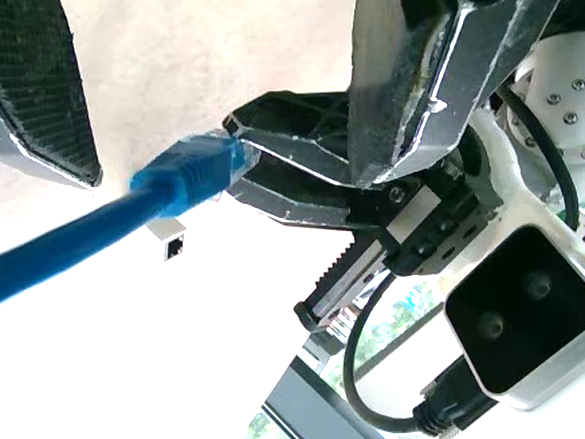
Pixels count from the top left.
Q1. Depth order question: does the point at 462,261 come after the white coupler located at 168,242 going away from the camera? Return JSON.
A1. {"value": false}

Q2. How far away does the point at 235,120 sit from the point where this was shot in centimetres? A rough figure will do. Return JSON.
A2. {"value_cm": 12}

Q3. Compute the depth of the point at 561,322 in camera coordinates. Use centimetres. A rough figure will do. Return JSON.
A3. {"value_cm": 14}

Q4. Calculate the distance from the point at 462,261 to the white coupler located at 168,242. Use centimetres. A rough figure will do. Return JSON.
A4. {"value_cm": 16}

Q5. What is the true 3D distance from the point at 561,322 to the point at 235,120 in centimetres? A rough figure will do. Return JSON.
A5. {"value_cm": 10}

